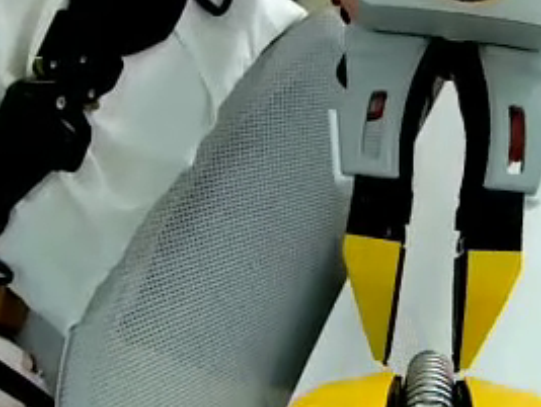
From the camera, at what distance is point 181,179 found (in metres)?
0.301

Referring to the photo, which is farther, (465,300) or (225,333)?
(225,333)

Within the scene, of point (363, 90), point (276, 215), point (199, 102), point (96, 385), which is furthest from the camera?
point (276, 215)

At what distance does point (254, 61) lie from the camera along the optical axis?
305 millimetres

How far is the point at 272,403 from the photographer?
0.364 meters

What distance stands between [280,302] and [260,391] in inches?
3.33

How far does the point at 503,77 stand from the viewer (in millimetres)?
136

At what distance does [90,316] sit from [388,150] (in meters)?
0.237

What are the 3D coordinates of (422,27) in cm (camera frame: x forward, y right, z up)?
(14.1, 5.3, 6.5)

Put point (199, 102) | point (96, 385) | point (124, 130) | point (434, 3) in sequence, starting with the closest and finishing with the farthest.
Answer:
point (434, 3) → point (124, 130) → point (199, 102) → point (96, 385)

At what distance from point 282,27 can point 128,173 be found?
0.547 ft

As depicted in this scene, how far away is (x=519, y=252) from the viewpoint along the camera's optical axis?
130 millimetres

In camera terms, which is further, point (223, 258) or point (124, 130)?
point (223, 258)

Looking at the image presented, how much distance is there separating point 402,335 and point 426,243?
8.0cm

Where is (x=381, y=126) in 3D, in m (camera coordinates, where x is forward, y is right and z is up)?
(0.148, 0.039, 0.028)

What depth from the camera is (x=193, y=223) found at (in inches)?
12.26

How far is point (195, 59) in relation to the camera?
0.772ft

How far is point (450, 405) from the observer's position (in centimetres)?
9.5

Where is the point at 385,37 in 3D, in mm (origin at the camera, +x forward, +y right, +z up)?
(152, 42, 64)

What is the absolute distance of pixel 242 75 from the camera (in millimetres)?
292

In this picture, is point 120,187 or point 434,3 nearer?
point 434,3

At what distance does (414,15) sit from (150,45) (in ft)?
0.461

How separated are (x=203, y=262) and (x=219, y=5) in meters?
0.179
